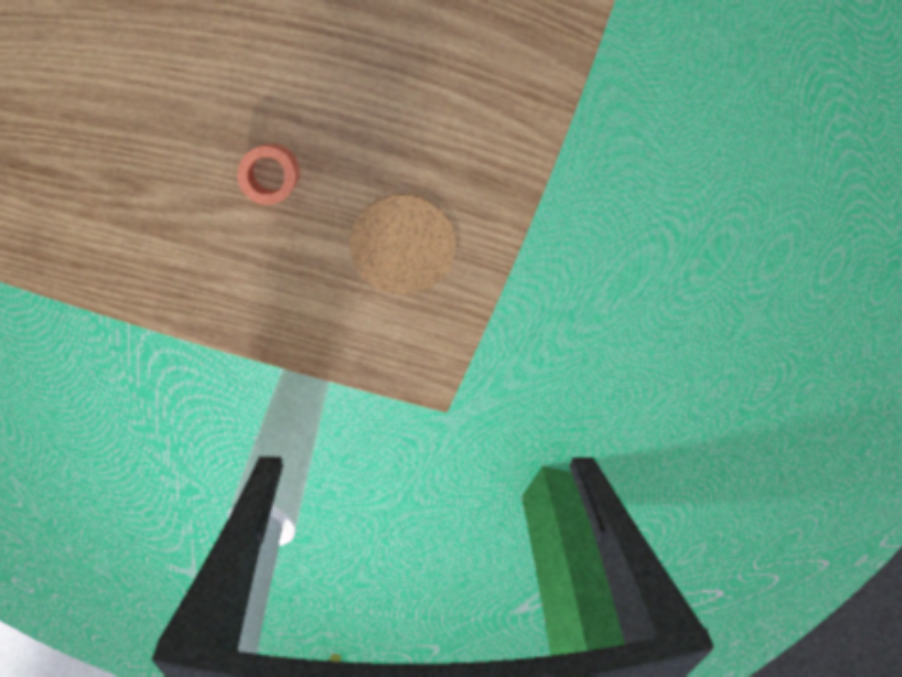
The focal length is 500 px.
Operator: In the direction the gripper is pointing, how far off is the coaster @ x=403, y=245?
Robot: about 29.8 centimeters
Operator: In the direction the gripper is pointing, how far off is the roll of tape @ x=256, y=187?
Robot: about 29.3 centimeters
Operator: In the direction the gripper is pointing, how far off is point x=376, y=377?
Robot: about 30.8 centimeters
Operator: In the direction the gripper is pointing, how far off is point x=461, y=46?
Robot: about 29.5 centimeters
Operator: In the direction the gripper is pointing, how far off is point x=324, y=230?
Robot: about 30.3 centimeters
